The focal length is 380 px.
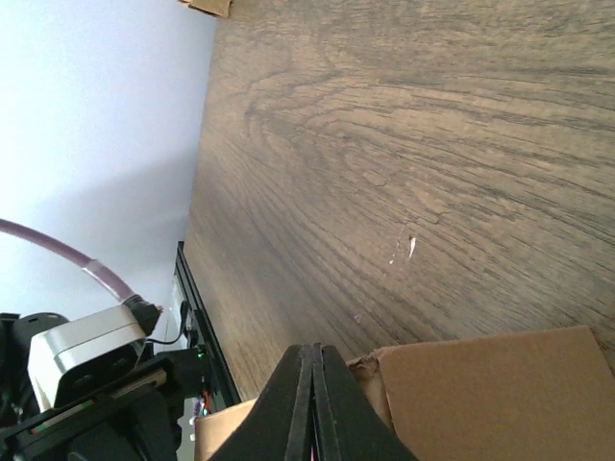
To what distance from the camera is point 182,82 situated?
0.615 metres

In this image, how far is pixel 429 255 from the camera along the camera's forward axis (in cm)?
18.6

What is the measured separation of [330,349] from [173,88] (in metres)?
0.627

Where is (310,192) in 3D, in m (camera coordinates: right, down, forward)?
(0.004, -0.029, 0.291)

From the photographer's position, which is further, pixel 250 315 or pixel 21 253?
pixel 21 253

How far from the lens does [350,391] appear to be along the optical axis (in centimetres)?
6.8

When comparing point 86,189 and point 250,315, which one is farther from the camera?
point 86,189

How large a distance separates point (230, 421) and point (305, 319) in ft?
0.423

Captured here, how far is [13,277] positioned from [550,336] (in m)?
0.768

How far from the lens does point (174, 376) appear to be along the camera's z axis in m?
0.258

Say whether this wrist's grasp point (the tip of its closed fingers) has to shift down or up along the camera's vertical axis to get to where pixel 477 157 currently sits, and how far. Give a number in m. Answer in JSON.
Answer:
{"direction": "up", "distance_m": 0.067}

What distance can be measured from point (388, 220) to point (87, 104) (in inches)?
22.01

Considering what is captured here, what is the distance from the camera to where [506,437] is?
0.092 m

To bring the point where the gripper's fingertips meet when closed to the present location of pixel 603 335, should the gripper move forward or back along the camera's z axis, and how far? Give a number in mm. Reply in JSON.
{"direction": "forward", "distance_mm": 25}

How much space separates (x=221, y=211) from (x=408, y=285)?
34.4 cm

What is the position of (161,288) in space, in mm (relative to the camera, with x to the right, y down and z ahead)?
(-293, 119, 761)

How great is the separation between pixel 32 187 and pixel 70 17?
26.2 centimetres

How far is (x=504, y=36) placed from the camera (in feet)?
0.509

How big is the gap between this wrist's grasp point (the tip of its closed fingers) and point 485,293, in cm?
9.8

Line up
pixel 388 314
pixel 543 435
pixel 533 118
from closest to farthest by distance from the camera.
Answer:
pixel 543 435 → pixel 533 118 → pixel 388 314

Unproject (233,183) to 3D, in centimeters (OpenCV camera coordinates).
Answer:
(-8.7, -5.6, 45.4)

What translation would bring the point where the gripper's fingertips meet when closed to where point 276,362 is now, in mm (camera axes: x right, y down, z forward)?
(-28, 83, 238)

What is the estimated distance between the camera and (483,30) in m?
0.164

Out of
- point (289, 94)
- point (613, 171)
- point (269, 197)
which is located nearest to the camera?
point (613, 171)

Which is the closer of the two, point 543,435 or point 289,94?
point 543,435

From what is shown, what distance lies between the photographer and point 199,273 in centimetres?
58.4

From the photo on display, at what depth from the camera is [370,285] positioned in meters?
0.224
